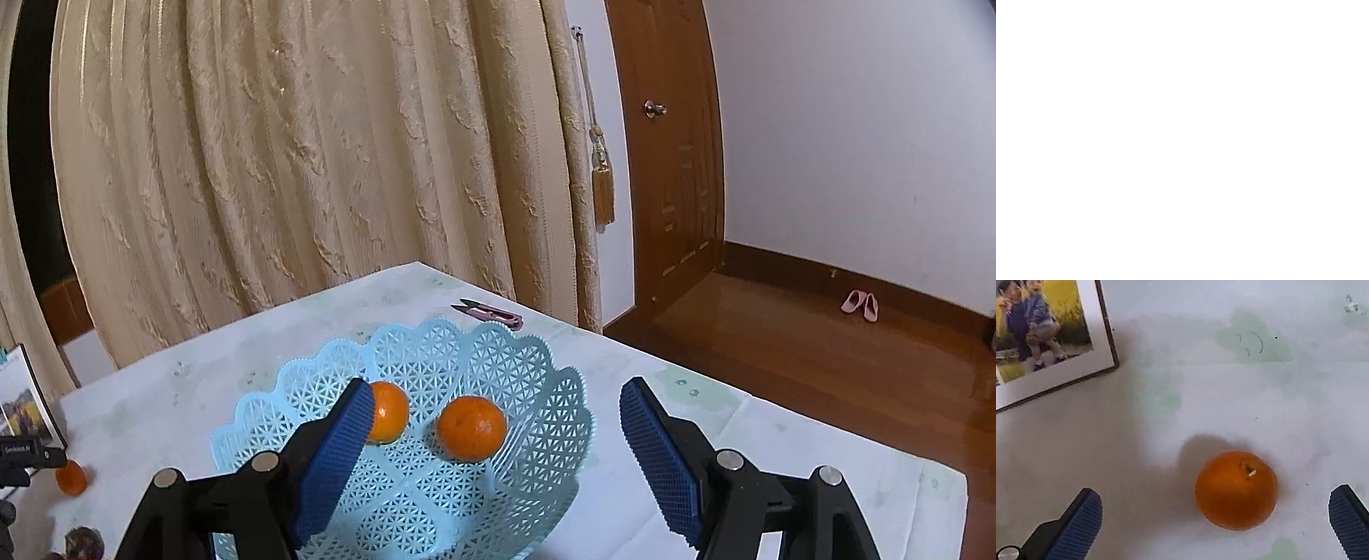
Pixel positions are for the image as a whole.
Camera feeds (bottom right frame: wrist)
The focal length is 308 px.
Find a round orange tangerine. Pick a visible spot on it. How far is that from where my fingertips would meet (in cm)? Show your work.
Where the fingertips would meet: pixel (1215, 484), depth ≈ 13.1 cm
Round orange tangerine: pixel (1236, 489), depth ≈ 13.0 cm
Ahead = object depth − fingertip depth = 13.0 − 13.1 = -0.1 cm
Right of the fingertips ≈ 0.9 cm
Down from the fingertips ≈ 0.2 cm
Straight-line distance = √(ahead² + right² + down²) = √((-0.1)² + 0.9² + 0.2²) = 0.9 cm
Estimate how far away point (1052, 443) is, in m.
0.166
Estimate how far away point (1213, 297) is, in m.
0.250
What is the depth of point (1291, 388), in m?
0.205
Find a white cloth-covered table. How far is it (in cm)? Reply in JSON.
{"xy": [1368, 394], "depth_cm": 20.8}
